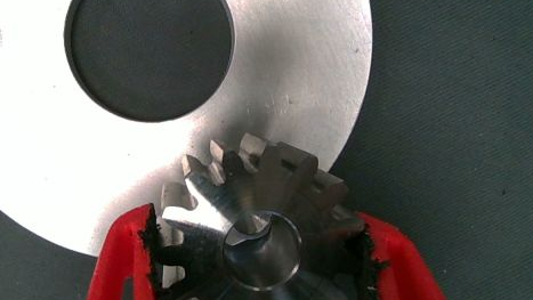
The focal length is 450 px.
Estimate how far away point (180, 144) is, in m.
0.13
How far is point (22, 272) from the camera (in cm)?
13.8
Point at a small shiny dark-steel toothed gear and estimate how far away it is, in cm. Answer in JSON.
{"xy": [258, 227], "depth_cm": 9.0}
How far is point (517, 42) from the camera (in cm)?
14.6
